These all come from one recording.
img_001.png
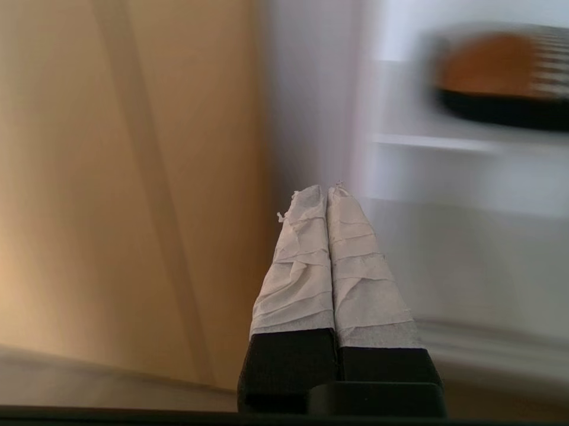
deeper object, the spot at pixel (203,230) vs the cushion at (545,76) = cushion at (545,76)
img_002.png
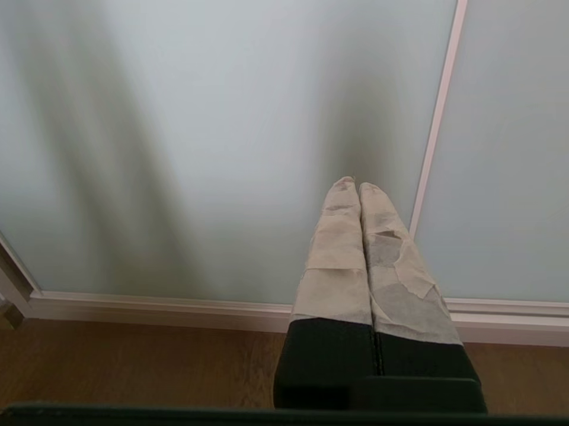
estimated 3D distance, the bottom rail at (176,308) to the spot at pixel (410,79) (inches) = 26.2
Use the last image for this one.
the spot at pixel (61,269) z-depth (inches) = 33.3
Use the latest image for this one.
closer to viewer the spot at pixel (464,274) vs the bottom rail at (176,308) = spot at pixel (464,274)
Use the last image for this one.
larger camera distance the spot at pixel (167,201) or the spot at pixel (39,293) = spot at pixel (39,293)
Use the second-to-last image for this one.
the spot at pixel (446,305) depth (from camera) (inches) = 34.8
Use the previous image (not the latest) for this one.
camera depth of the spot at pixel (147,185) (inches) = 18.8
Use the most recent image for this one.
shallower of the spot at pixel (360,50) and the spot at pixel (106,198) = spot at pixel (360,50)
